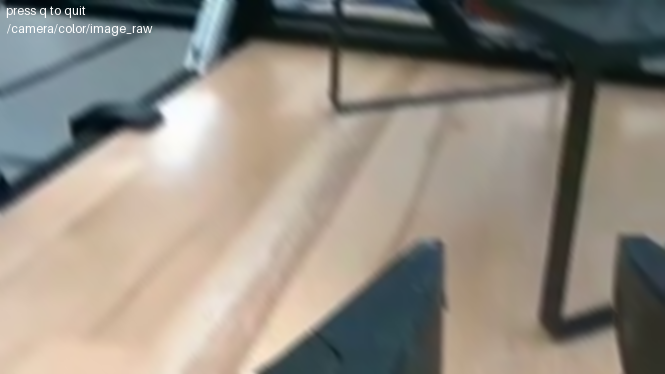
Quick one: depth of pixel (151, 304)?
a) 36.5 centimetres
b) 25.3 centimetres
a

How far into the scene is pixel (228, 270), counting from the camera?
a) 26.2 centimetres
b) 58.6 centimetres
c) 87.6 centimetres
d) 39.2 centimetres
d

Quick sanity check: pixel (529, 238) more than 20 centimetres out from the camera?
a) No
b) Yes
b

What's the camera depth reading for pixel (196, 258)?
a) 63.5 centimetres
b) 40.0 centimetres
b

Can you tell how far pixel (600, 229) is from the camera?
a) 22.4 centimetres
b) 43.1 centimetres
b

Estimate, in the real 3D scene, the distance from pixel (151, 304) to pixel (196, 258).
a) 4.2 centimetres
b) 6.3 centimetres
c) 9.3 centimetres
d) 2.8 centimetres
a

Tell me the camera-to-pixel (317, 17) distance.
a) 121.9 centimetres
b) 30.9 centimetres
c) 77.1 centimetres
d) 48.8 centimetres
c

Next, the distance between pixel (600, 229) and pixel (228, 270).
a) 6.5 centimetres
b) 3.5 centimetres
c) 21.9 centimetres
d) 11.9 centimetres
c

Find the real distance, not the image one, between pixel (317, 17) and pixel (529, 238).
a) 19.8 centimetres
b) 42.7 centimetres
b

